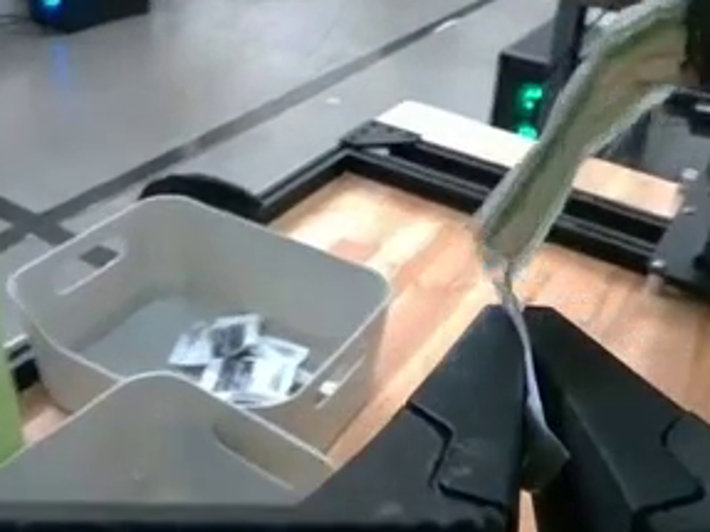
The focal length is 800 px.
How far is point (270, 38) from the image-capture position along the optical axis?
139.17 inches

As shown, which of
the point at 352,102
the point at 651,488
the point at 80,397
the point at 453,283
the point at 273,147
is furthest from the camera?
the point at 352,102

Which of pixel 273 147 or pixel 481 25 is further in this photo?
pixel 481 25

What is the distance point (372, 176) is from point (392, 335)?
0.765 ft

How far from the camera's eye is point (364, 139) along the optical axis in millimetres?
801

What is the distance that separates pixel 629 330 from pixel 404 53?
303.5cm

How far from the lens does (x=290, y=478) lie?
0.397m

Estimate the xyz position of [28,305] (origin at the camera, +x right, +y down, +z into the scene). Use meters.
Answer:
(-0.188, 0.022, 0.492)

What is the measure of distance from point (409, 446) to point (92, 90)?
3.154m

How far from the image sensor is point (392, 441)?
7.0 cm

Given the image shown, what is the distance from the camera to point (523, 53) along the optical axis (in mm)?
2122

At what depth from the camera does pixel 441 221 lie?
717 millimetres

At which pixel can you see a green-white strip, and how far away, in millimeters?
[572, 134], 101 millimeters

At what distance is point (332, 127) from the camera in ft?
9.302

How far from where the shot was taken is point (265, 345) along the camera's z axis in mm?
552

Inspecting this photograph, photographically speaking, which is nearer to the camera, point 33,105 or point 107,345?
point 107,345

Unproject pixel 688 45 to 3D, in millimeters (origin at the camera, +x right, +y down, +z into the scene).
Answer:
(45, -29, 101)

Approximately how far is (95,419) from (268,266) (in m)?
0.175
